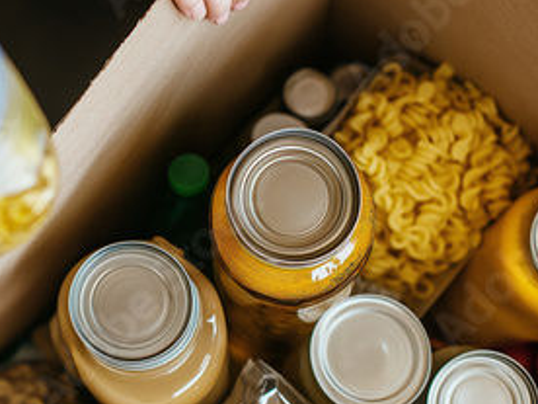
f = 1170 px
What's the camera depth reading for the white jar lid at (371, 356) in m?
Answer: 0.643 meters.
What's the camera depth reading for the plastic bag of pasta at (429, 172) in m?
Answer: 0.719 meters.
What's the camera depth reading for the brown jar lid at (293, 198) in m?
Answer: 0.611 meters.
